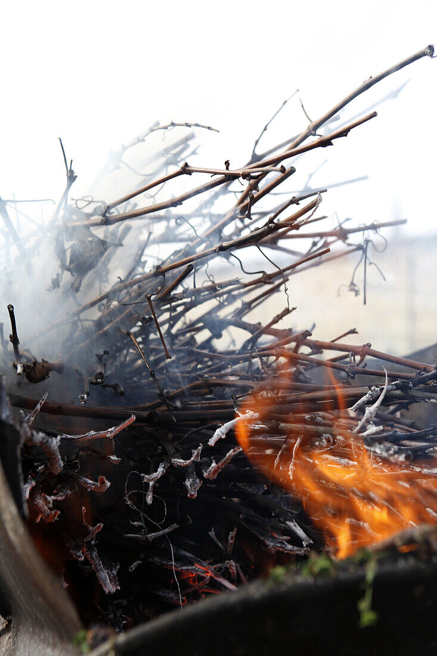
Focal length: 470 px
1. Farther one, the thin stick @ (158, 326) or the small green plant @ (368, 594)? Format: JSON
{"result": "thin stick"}
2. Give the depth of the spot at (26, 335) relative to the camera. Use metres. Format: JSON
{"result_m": 0.893}
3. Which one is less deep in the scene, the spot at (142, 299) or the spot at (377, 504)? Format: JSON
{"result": "spot at (377, 504)"}
